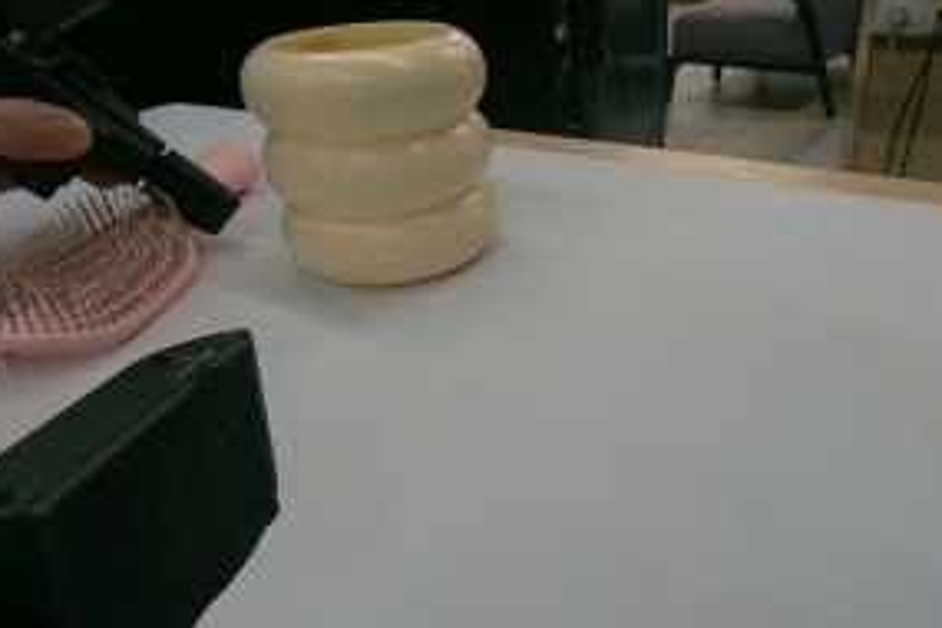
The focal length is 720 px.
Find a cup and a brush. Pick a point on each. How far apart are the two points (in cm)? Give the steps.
Cup: at (371, 153), depth ≈ 29.4 cm
Brush: at (74, 282), depth ≈ 31.4 cm
Offset across the image ≈ 14.6 cm
Depth offset = 31.4 - 29.4 = 2.0 cm
Distance = √(offset across the image² + depth offset²) = √(14.6² + 2.0²) = 14.7 cm
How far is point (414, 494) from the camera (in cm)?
21.2
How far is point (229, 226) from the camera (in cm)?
40.7
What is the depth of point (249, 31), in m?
1.361
